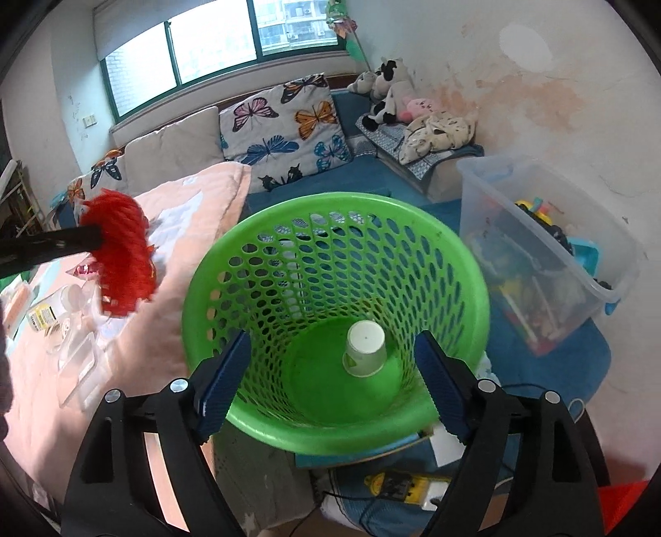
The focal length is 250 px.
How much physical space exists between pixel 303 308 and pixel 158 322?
232 mm

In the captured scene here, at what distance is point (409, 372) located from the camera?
1.061ft

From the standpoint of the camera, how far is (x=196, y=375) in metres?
0.07

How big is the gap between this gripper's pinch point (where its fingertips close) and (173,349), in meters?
0.15

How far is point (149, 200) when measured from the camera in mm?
459

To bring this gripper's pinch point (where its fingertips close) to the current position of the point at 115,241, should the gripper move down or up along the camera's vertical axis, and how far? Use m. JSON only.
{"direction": "up", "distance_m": 0.052}

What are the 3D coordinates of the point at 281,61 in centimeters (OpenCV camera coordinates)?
(-38.0, -152.1, 140.9)

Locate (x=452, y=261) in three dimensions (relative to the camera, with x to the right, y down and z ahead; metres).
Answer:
(0.118, -0.005, 0.231)

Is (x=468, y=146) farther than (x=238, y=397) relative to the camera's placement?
Yes

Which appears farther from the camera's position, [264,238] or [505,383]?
[505,383]

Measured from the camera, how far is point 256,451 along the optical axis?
0.648 feet

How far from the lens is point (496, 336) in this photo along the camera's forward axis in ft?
1.42

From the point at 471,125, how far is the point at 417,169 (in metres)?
0.28

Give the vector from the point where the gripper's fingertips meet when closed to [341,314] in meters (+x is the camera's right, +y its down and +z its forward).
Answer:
(0.014, 0.048, 0.307)

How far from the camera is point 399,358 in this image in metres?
0.38

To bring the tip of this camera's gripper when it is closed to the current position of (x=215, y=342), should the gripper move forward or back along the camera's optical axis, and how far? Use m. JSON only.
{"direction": "forward", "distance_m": 0.076}

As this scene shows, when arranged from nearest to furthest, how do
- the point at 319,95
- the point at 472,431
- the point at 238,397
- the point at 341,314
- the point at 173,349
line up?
the point at 472,431
the point at 238,397
the point at 173,349
the point at 341,314
the point at 319,95

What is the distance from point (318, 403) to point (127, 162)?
1.42 meters

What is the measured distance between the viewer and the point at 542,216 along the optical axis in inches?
17.98

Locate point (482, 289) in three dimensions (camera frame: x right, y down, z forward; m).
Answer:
(0.127, 0.020, 0.189)

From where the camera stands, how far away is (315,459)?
0.963 feet

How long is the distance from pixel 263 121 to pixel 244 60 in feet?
3.68

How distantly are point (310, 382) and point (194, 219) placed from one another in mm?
313

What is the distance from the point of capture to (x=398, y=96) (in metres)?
0.92

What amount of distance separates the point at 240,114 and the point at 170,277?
1.03 m

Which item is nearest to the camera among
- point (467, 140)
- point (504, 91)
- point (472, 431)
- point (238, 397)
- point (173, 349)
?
point (472, 431)

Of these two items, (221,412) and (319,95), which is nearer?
(221,412)
